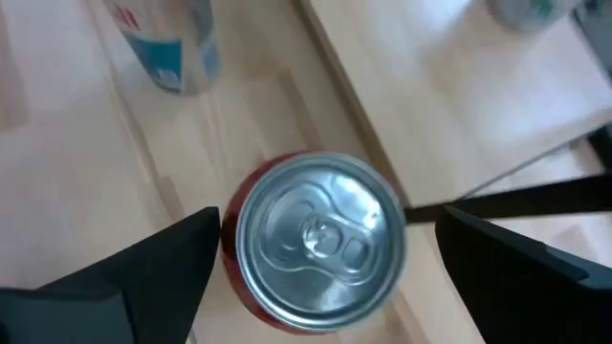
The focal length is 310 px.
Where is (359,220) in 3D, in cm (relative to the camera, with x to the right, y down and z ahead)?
(1.8, 1.6, 10.0)

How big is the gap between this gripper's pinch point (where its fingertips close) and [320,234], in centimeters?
1.4

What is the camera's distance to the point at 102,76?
21.6 centimetres

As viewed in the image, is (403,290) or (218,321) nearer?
(218,321)

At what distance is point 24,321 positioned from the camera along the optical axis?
0.130ft

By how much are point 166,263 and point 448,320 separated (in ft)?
0.720

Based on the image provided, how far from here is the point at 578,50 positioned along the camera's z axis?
236mm

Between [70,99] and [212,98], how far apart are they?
0.094 metres

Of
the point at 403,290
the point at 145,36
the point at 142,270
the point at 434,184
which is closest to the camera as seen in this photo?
the point at 142,270

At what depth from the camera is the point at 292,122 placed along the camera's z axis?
0.233 metres

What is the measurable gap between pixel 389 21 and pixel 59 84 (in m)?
0.231

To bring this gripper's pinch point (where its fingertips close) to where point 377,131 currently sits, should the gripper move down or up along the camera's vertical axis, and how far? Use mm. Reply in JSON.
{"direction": "up", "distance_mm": 42}

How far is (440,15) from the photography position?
22.1cm

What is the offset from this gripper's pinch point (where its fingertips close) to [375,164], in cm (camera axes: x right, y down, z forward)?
(4.3, -2.2, 12.5)

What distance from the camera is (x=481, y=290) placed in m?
0.083

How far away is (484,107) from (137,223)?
24.4 centimetres

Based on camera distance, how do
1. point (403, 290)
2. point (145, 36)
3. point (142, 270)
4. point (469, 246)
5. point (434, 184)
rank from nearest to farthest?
point (142, 270) → point (469, 246) → point (145, 36) → point (434, 184) → point (403, 290)

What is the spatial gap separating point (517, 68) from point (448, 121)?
7.5 cm

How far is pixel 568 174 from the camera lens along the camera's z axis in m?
0.264

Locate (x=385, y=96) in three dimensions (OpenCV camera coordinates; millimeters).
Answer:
(53, -46, 200)

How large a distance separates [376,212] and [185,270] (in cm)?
6.0

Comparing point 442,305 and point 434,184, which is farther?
point 442,305

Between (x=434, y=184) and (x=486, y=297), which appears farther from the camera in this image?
(x=434, y=184)

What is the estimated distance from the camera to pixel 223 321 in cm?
19.7

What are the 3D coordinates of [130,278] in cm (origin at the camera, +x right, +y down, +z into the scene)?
(-3.4, 2.1, 6.0)

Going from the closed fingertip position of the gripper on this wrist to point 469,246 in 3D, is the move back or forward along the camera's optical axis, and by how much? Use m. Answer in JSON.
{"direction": "back", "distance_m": 0.022}

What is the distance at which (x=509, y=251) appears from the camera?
0.241 feet
